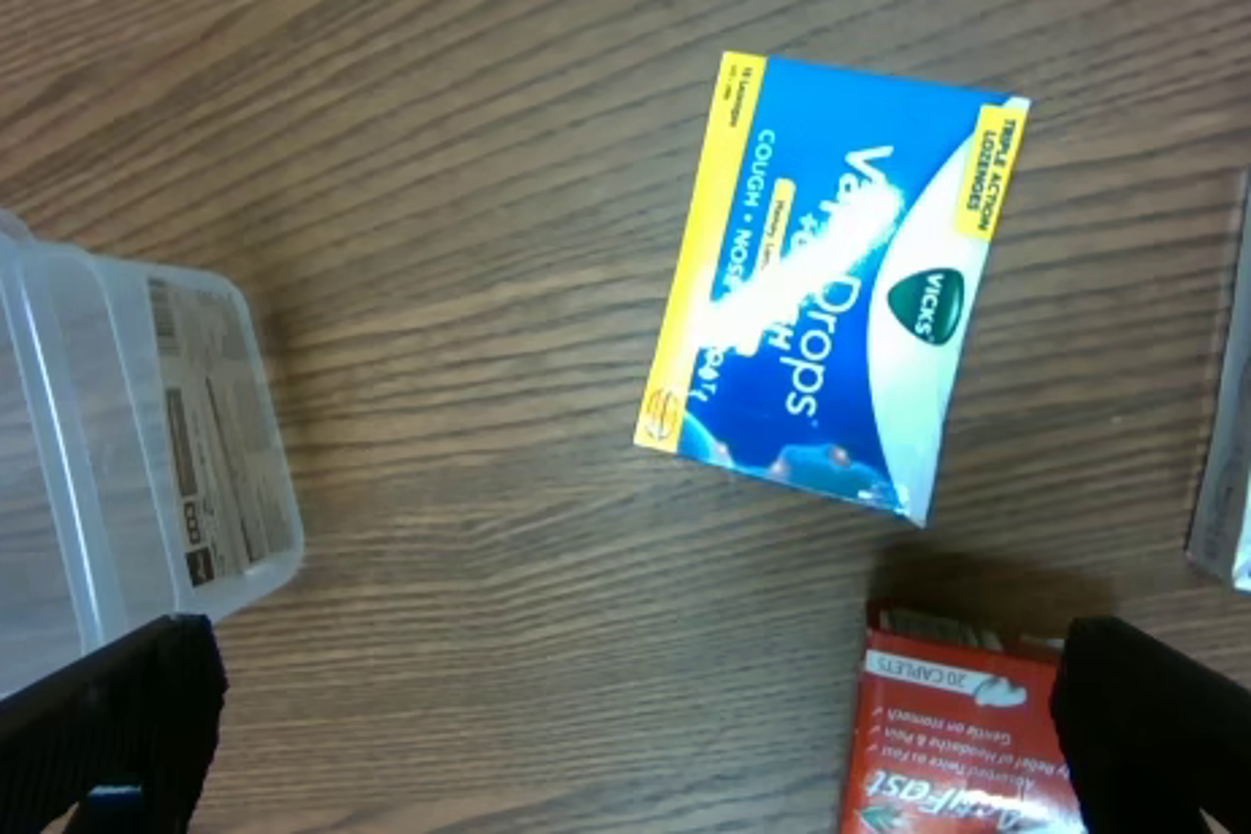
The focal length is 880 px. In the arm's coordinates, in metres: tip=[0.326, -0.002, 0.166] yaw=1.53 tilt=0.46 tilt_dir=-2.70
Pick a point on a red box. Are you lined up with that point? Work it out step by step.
Red box: pixel (954, 754)
Spot straight below the gripper: (751, 460)
Gap right in the picture ≈ 0.053 m
Gap up in the picture ≈ -0.073 m
Picture right, in the arm's axes = (cos(yaw), sin(yaw)) = (cos(1.53), sin(1.53)) = (0.041, 0.999)
Picture up, in the arm's axes = (-sin(yaw), cos(yaw)) = (-0.999, 0.041)
Move = gap right * picture right + gap up * picture up = 0.053 * (0.041, 0.999) + (-0.073) * (-0.999, 0.041) = (0.075, 0.050) m
Target = tip + move = (0.326, -0.002) + (0.075, 0.050) = (0.401, 0.048) m
Length of the move = sqrt(0.075^2 + 0.050^2) = 0.090 m
Lined up (within 0.02 m)? 0.090 >= 0.02, so no
